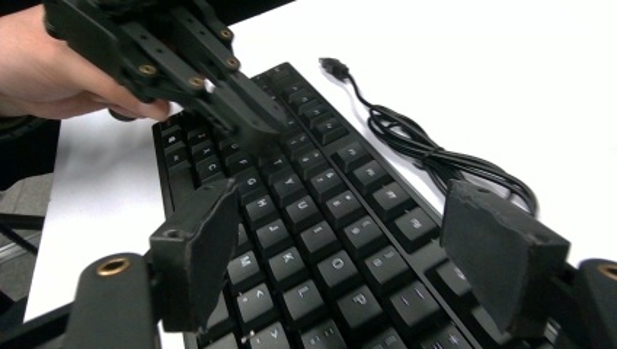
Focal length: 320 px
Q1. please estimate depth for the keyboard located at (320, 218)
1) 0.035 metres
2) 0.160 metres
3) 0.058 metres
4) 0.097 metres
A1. 2

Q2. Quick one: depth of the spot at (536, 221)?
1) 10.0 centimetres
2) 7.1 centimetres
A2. 2

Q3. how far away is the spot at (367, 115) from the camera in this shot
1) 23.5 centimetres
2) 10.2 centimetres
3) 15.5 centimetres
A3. 1

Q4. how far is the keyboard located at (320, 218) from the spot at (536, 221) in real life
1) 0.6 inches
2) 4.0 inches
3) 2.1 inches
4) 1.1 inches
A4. 2

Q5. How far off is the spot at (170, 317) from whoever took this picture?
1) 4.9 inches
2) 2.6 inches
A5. 2

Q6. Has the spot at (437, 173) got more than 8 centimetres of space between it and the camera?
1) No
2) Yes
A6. 2

